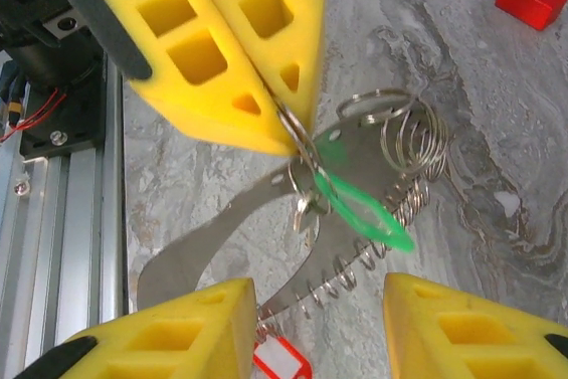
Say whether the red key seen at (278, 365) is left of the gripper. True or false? True
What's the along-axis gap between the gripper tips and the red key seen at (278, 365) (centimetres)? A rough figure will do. 10 cm
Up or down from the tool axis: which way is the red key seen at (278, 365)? Down
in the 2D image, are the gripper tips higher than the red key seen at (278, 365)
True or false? True
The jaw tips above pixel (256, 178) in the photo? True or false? False
